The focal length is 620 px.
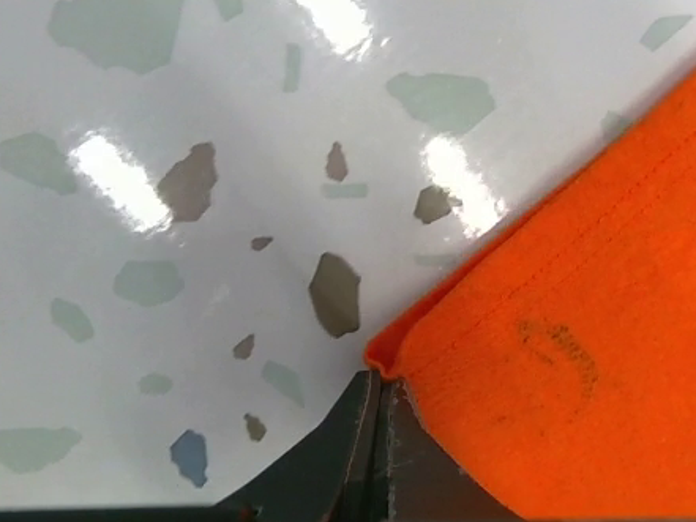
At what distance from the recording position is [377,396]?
12.7 centimetres

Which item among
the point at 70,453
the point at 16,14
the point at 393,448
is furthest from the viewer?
the point at 70,453

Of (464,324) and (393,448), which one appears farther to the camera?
(464,324)

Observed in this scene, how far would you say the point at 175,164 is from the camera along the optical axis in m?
0.143

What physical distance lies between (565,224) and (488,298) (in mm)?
27

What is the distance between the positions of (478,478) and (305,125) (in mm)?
104

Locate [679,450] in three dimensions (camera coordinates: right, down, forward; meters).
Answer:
(0.097, 0.055, 0.168)

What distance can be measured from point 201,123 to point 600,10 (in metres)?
0.095

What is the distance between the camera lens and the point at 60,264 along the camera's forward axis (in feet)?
0.482

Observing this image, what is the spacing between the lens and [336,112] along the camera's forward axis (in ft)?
0.467

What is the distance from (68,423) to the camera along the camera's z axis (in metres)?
0.155

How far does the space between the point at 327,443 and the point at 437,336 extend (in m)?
0.063

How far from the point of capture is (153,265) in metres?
0.148

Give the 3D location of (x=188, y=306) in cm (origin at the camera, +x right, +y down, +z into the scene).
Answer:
(-3.7, 1.1, 15.0)

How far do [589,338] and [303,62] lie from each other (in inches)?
3.95

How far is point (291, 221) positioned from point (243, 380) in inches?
1.64

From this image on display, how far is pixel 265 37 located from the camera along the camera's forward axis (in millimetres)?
138

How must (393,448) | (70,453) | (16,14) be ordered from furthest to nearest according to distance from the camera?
1. (70,453)
2. (16,14)
3. (393,448)

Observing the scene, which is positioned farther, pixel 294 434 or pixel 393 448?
pixel 294 434

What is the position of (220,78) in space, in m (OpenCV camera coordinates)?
(-0.028, -0.040, 0.140)

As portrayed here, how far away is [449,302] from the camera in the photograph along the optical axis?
15.3 cm

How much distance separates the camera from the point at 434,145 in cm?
14.5

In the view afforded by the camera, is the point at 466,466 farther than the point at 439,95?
Yes
